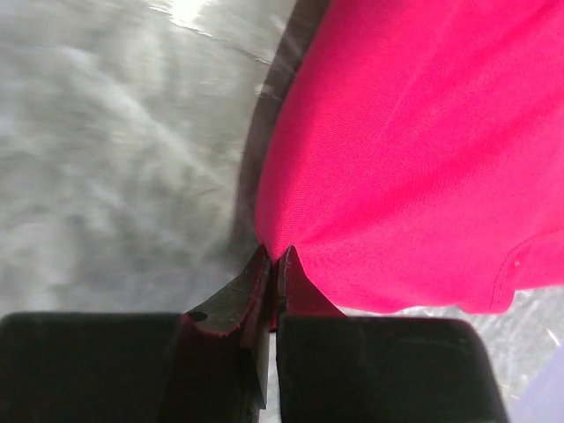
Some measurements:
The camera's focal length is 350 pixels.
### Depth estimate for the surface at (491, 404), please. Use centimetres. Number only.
2.9

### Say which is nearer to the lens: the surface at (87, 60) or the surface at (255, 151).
surface at (87, 60)

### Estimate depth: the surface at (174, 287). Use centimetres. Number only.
14.2

